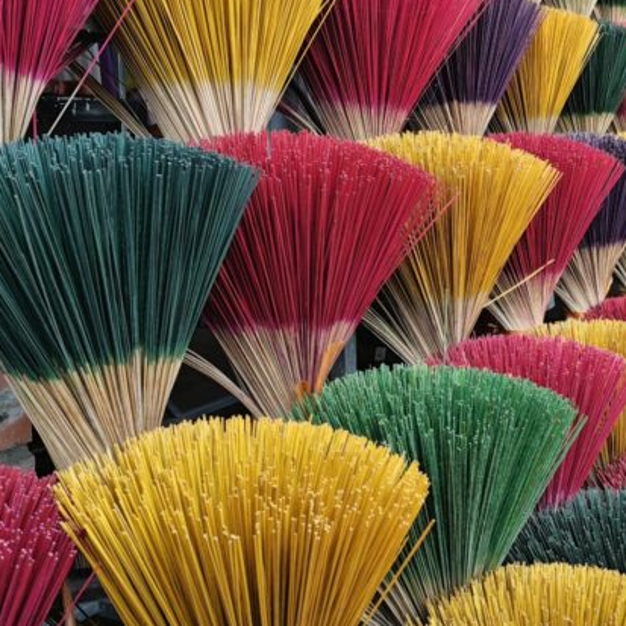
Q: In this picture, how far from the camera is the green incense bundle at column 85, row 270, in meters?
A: 1.22 meters
